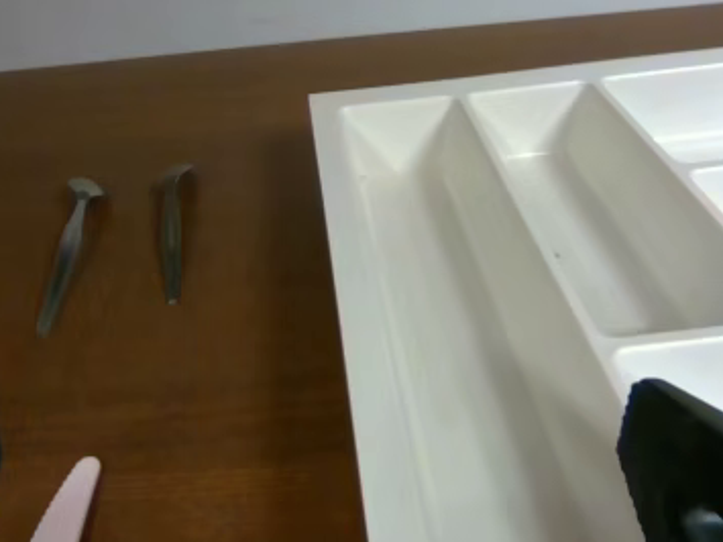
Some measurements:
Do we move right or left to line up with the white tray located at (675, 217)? Right
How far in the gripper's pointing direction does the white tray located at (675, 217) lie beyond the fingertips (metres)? 0.212 m
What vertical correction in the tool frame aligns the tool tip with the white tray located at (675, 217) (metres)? Down 0.084 m
